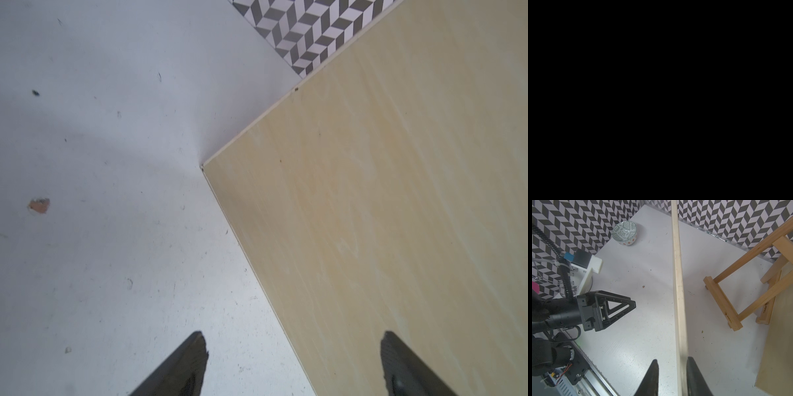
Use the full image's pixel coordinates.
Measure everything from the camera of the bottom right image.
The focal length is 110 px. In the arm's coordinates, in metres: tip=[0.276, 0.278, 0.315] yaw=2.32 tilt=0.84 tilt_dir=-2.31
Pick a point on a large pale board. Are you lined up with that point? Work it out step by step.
Large pale board: at (789, 335)
Going straight down, the gripper lands at: (671, 351)
Offset right in the picture: about 0.290 m
Offset up in the picture: about 0.036 m
Picture right, in the arm's axes = (cos(yaw), sin(yaw)) = (cos(2.32), sin(2.32)) = (-0.681, 0.732)
Picture up, in the arm's axes = (-sin(yaw), cos(yaw)) = (-0.732, -0.681)
Move = offset right * picture right + offset up * picture up = 0.290 * (-0.681, 0.732) + 0.036 * (-0.732, -0.681) = (-0.224, 0.188) m
Target = tip + move = (0.276, 0.278) + (-0.224, 0.188) = (0.052, 0.466) m
Length of the move = sqrt((-0.224)^2 + 0.188^2) = 0.292 m
Lined up (within 0.02 m)? 0.292 >= 0.02, so no
